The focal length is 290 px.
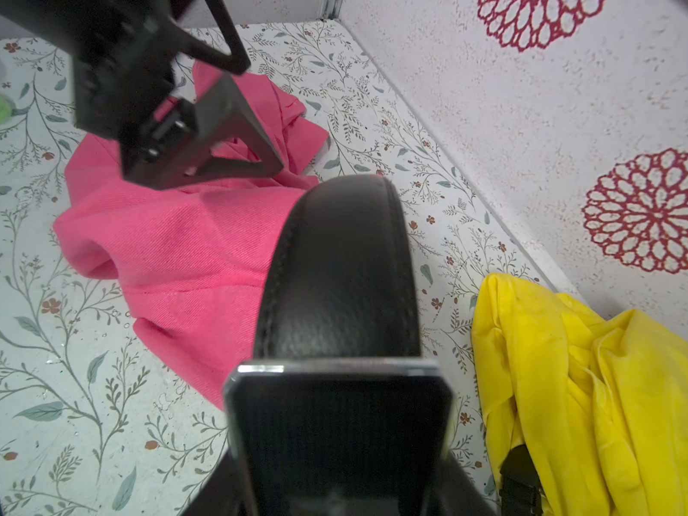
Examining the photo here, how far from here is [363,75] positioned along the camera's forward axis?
24.39 inches

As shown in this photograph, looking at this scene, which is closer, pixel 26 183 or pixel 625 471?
pixel 625 471

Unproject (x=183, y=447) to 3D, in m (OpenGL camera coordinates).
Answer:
(-0.156, -0.172, -0.281)

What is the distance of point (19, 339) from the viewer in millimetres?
274

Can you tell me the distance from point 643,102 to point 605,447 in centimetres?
40.7

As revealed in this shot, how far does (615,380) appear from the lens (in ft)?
1.094

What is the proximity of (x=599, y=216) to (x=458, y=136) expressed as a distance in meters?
0.278

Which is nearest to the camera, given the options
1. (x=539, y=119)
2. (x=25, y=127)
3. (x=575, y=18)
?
(x=25, y=127)

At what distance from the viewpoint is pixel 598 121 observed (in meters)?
0.431

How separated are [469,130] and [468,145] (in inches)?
1.01

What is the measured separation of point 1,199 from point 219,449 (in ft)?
1.158

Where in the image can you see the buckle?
(339,437)

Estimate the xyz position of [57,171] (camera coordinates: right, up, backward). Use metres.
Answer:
(-0.352, 0.099, -0.345)

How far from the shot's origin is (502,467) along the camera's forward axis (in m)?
0.354

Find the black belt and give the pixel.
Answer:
(339,277)

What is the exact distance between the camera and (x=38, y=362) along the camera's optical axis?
0.892ft

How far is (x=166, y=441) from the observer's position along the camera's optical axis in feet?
0.915

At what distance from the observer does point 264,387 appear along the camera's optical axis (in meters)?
0.052

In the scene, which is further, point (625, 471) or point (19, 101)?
point (19, 101)
